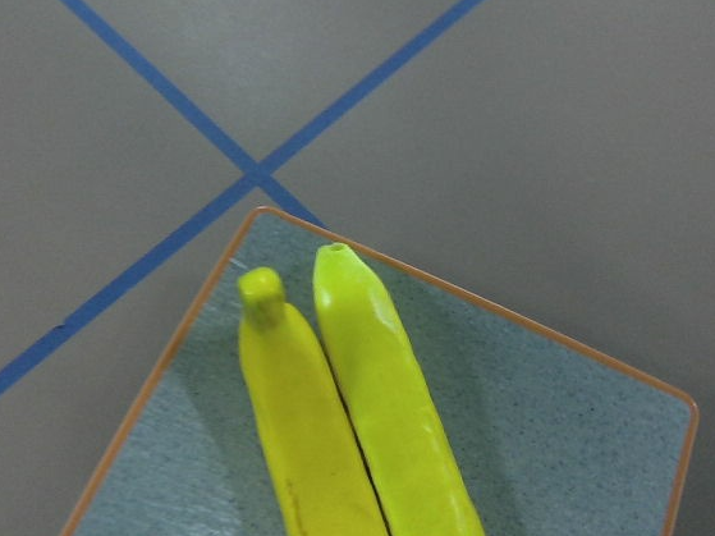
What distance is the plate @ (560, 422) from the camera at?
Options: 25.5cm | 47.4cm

25.5cm

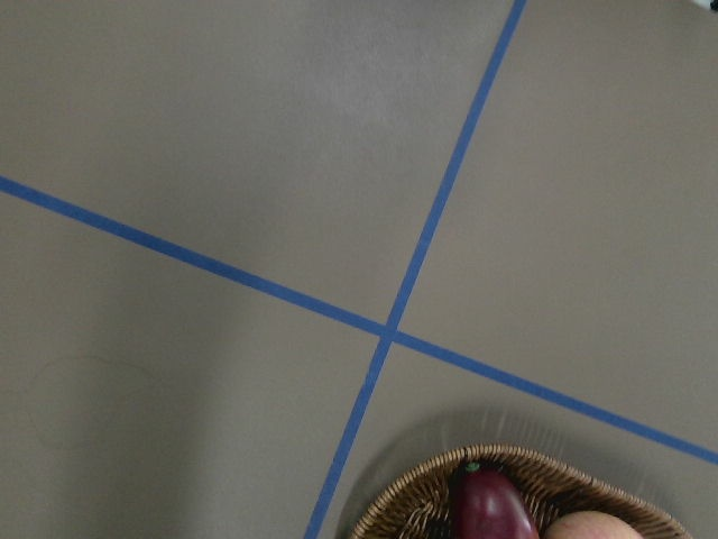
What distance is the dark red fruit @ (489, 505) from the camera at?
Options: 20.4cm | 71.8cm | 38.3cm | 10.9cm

38.3cm

